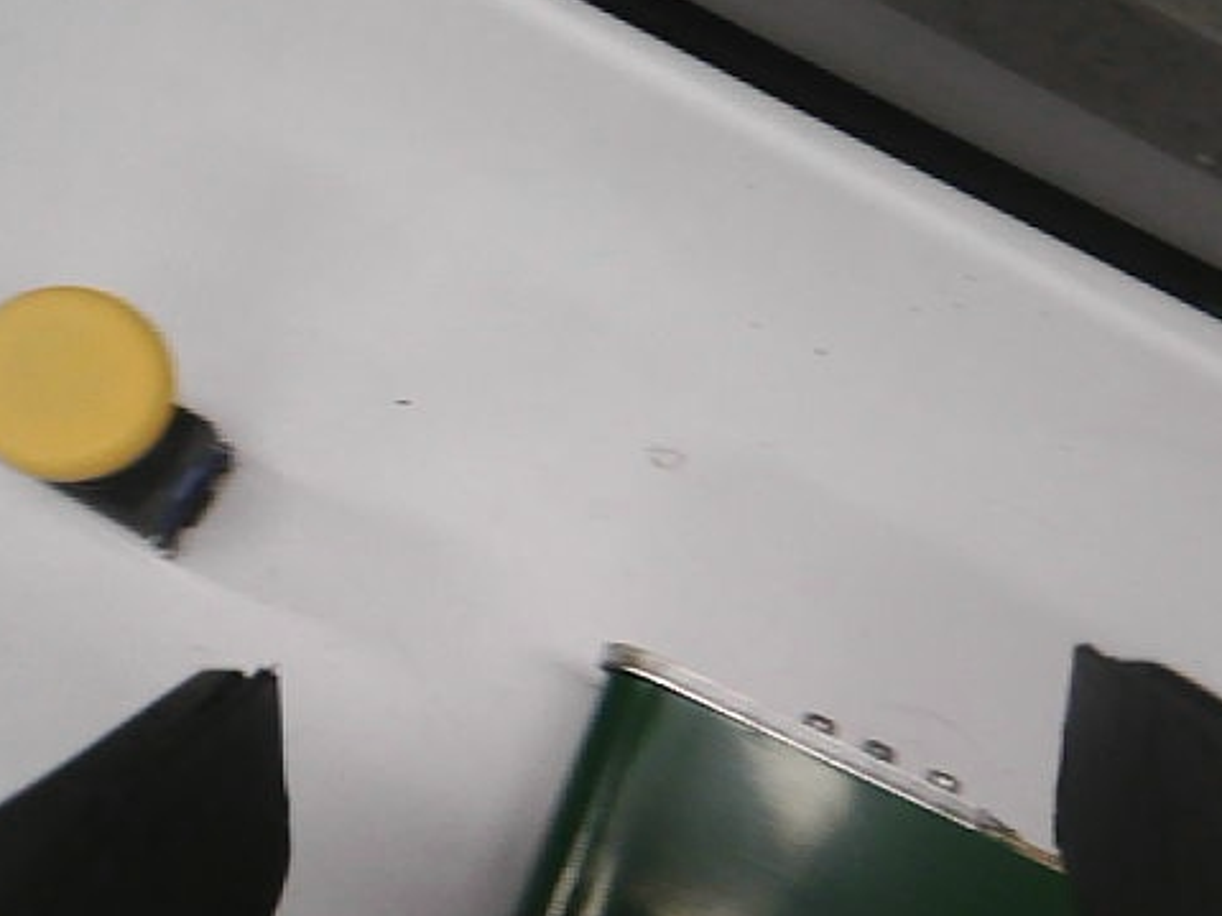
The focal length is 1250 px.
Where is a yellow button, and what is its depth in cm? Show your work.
Location: (67, 373)
Edges: (65, 287), (65, 480)
Apparent size = 480 − 287 = 193 px
Physical size ≈ 3.8 cm
Distance = focal length × physical size / apparent size = 1250 × 3.8 / 193 = 24.6 cm
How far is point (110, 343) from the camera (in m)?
0.242
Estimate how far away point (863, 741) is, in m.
0.323
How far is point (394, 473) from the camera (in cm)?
31.8
